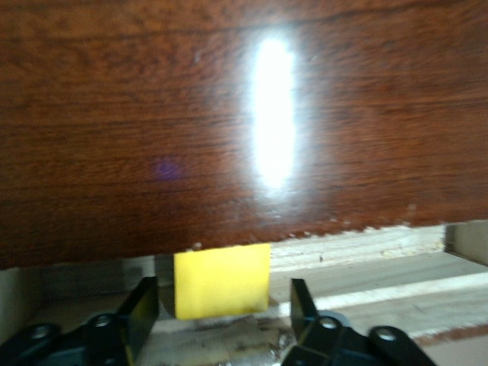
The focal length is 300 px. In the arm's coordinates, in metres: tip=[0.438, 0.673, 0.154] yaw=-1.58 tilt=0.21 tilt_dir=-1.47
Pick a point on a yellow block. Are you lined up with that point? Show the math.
Yellow block: at (219, 282)
Spot straight below the gripper: (226, 291)
Gap right in the picture ≈ -0.005 m
Gap up in the picture ≈ 0.010 m
Picture right, in the arm's axes = (cos(yaw), sin(yaw)) = (cos(-1.58), sin(-1.58)) = (-0.009, -1.000)
Picture up, in the arm's axes = (-sin(yaw), cos(yaw)) = (1.000, -0.009)
Move = gap right · picture right + gap up · picture up = -0.005 · (-0.009, -1.000) + 0.010 · (1.000, -0.009) = (0.010, 0.005) m
New position = tip + move = (0.438, 0.673) + (0.010, 0.005) = (0.448, 0.678) m
Length of the move = √(0.010² + 0.005²) = 0.011 m
Lined up (within 0.02 m)? 0.011 < 0.02, so yes
